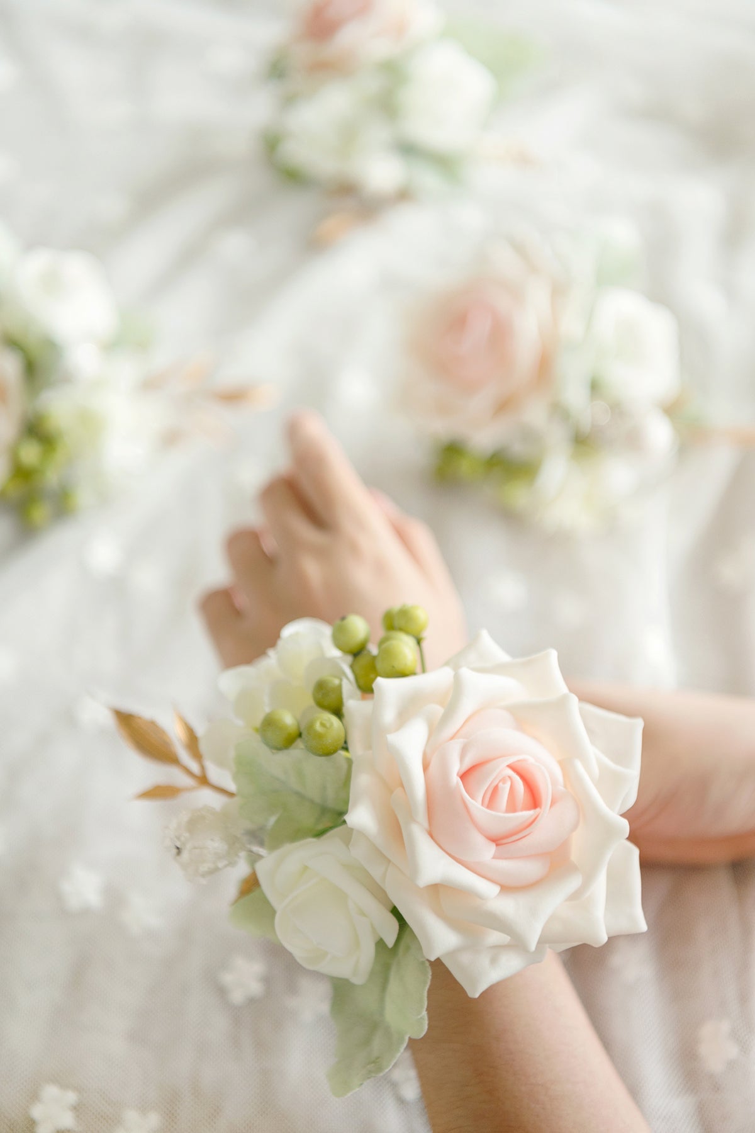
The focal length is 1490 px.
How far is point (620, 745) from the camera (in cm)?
37.5
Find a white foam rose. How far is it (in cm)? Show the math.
Location: (496, 810)
Edge pixels: (431, 674), (560, 946)
Size in pixels = √((560 - 431)² + (946 - 674)²) = 301 px
Actual size ≈ 7.3 cm
Distance from the camera = focal length × actual size / size in pixels = 1490 × 7.3 / 301 = 36.1 cm
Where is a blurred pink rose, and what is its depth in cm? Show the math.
Location: (482, 356)
Edge pixels: (430, 433), (536, 272)
Size in pixels = √((536 - 430)² + (433 - 272)²) = 193 px
Actual size ≈ 7.6 cm
Distance from the camera = focal length × actual size / size in pixels = 1490 × 7.6 / 193 = 58.7 cm
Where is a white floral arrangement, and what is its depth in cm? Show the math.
Location: (405, 819)
Edge pixels: (124, 738), (636, 869)
Size in pixels = √((636 - 124)² + (869 - 738)²) = 528 px
Actual size ≈ 13.2 cm
Distance from the camera = focal length × actual size / size in pixels = 1490 × 13.2 / 528 = 37.2 cm
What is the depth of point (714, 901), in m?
0.48
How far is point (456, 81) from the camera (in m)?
0.72
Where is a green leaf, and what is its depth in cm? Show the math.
Location: (378, 1013)
Edge pixels: (338, 1097), (414, 936)
Size in pixels = √((414 - 338)² + (1097 - 936)²) = 178 px
Actual size ≈ 4.6 cm
Distance from the camera = focal length × actual size / size in pixels = 1490 × 4.6 / 178 = 38.5 cm
